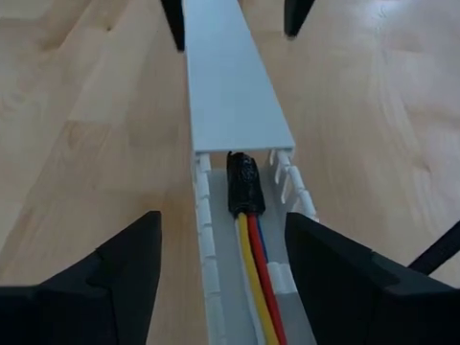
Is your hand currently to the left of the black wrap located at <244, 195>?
yes
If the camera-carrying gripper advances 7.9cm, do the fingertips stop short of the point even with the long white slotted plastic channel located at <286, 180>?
no
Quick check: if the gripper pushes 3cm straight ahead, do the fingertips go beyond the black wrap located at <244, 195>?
no
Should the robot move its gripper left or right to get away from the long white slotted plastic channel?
left
